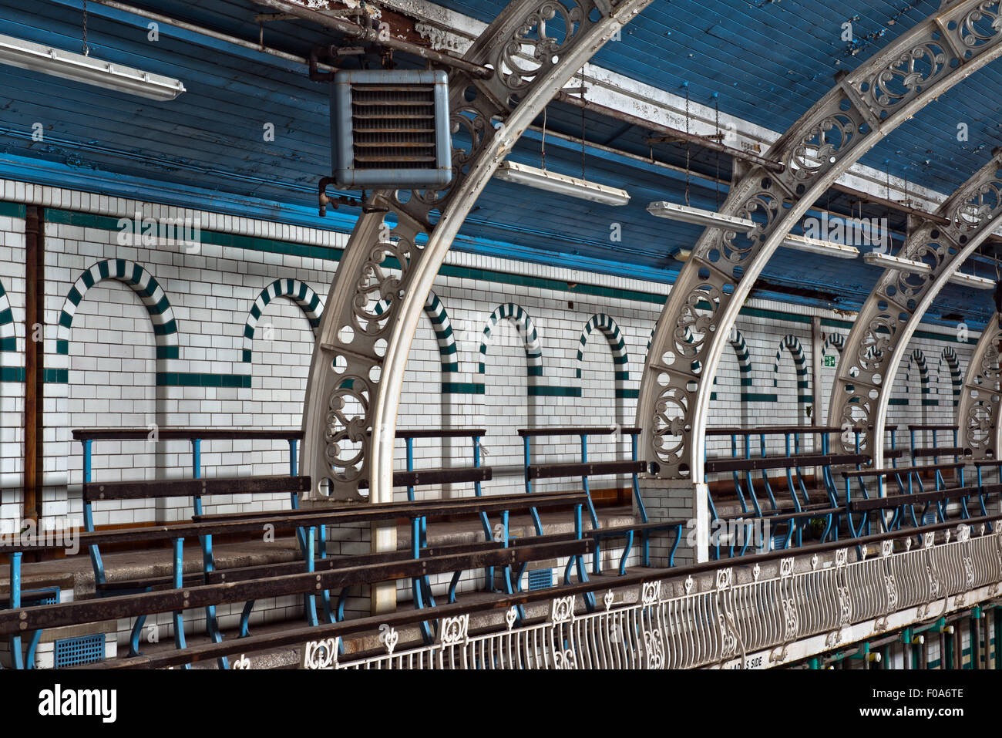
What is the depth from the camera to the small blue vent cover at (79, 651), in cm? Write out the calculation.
Edge pixels: (53, 654), (105, 647)
Actual size across the line of sight ≈ 34.3 cm
Size in pixels = √((105 - 53)² + (654 - 647)²) = 52 px
Focal length ≈ 1030 px
Distance = focal length · actual size / size in pixels = 1030 · 34.3 / 52 = 679.4 cm
